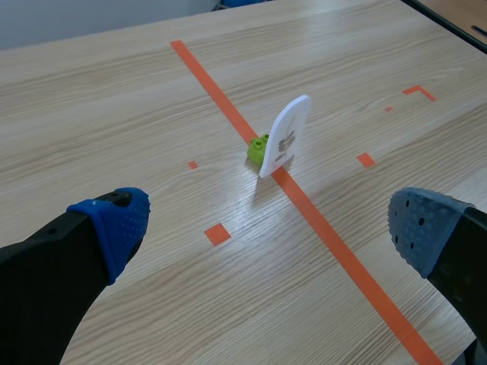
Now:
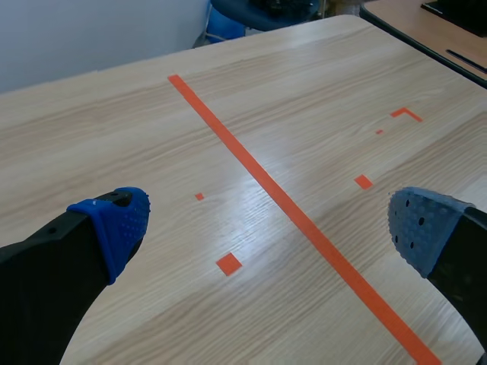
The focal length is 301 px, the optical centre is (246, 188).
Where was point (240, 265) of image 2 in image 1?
[228, 236]
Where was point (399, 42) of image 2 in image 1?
[420, 15]
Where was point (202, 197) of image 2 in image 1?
[195, 166]
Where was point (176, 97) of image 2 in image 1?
[177, 63]
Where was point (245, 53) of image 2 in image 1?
[253, 21]
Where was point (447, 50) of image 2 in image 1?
[472, 26]
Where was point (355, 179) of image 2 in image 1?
[358, 157]
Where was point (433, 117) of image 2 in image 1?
[448, 97]
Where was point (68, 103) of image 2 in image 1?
[65, 65]
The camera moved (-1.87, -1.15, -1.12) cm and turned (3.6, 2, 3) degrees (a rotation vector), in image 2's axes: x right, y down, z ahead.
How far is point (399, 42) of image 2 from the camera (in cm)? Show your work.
In image 1: (420, 15)
Lens distortion: small
With the camera's turn undone = (420, 15) rotated by (-3.6, -2, -3) degrees = (393, 34)
Shift in y = 34 − 42 = -8 px, too small to triangulate
Depth ≈ 66.4 cm
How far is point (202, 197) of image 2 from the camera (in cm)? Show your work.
In image 1: (195, 166)
Lens distortion: small
With the camera's turn undone = (195, 166) rotated by (-3.6, -2, -3) degrees = (184, 188)
Shift in x = 184 − 202 = -18 px
Pixels from centre = 184 − 246 = -62 px
Depth = (focal length × move right − pixels from centre × move ahead) / shift = (301 × (-1.87) − (-62) × (-1.12)) / (-18) = (-562.87 − 69.44) / (-18) = -632.31 / (-18) = 35.1 cm
